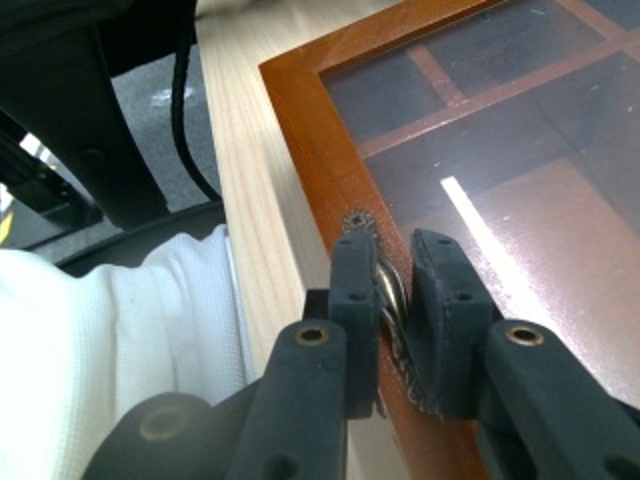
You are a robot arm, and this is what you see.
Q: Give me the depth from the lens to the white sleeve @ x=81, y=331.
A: 258 millimeters.
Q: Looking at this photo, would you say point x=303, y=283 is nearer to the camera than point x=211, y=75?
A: Yes.
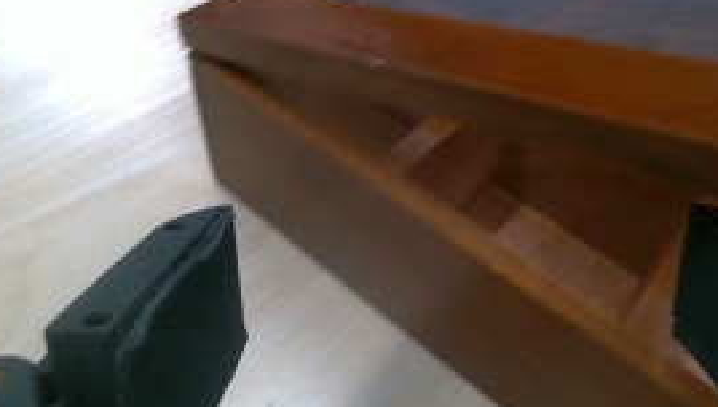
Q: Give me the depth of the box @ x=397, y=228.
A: 136 millimeters.
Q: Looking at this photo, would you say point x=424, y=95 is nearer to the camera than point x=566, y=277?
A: Yes.
